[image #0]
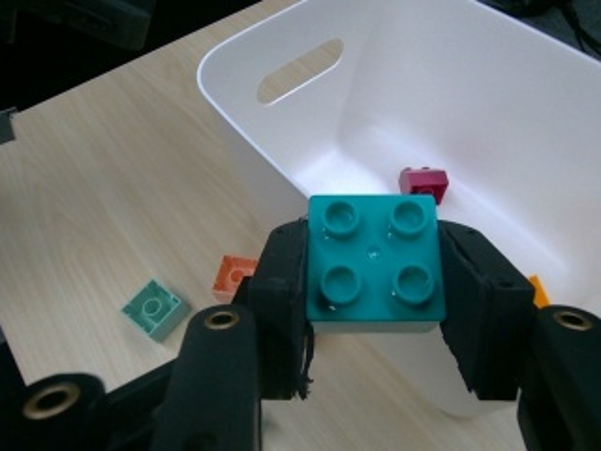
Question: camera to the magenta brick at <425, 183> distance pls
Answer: 12.6 in

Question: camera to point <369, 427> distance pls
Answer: 10.4 in

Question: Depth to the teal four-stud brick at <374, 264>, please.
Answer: 3.7 in

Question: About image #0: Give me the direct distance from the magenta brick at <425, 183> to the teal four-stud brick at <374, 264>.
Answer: 9.7 in

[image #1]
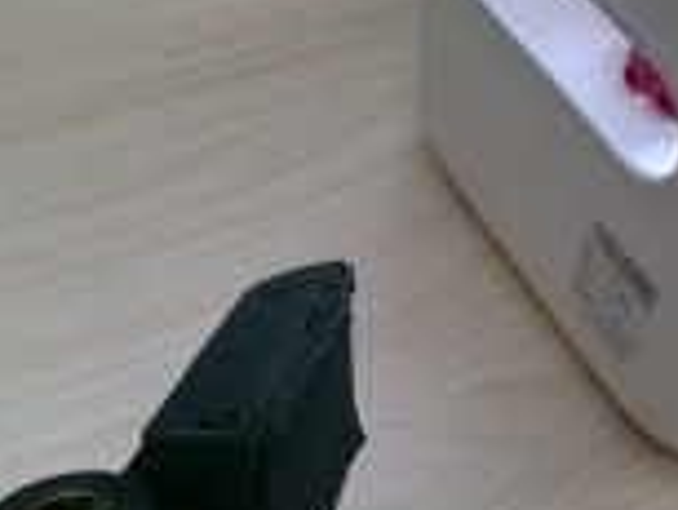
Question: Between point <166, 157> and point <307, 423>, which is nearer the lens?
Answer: Point <307, 423>

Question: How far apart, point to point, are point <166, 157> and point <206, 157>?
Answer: 0.5 in

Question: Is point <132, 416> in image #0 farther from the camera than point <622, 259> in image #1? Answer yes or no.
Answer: No

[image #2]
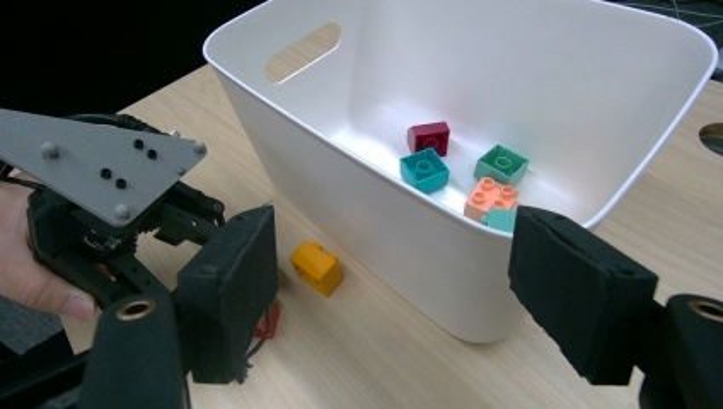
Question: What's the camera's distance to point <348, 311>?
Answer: 10.8 in

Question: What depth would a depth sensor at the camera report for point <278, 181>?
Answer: 12.0 in

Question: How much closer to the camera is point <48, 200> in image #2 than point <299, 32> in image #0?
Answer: 3.9 in

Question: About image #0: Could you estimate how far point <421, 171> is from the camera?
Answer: 12.9 in

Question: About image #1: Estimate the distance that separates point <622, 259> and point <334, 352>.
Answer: 5.5 in

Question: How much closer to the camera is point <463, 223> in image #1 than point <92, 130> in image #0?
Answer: 5.1 in

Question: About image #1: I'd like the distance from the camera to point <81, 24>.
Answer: 14.1 in

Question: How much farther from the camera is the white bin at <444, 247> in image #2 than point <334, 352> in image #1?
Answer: 2.7 in

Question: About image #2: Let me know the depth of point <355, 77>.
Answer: 14.5 in

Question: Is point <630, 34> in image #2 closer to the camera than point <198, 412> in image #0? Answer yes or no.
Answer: No

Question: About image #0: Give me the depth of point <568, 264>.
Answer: 11.6 in

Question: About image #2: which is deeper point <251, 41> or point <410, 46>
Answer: Point <410, 46>

